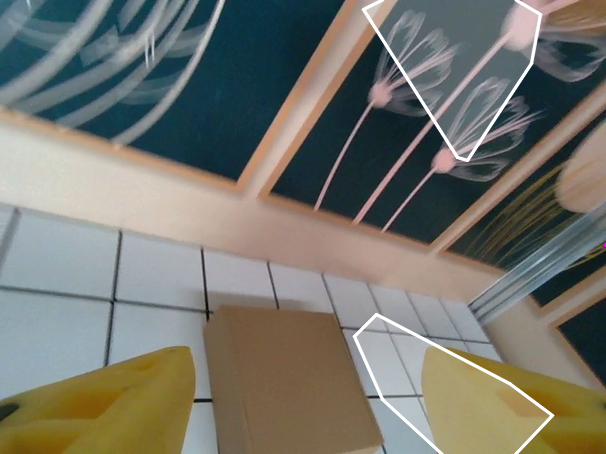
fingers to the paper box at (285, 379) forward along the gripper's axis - 19 cm
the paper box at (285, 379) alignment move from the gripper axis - left by 2 cm; down by 21 cm
